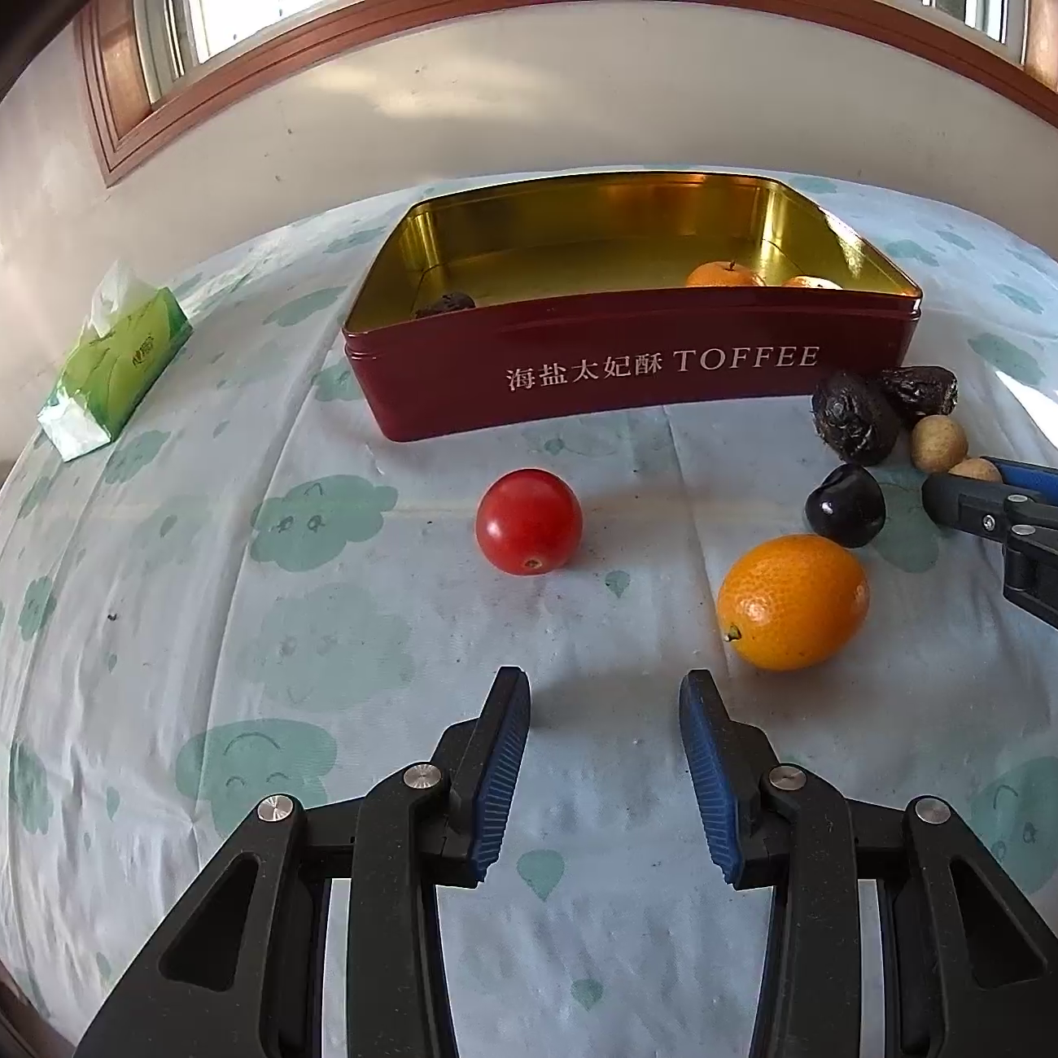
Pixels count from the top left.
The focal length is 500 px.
Input: If crop_x is updated from the red tomato seen at (529, 521)'s center x to the dark plum's center x, does the crop move toward the left or right?
Output: right
Input: After a left-right flip of the image, is the red tomato seen at (529, 521) to the right or left of the dark plum?
Output: right
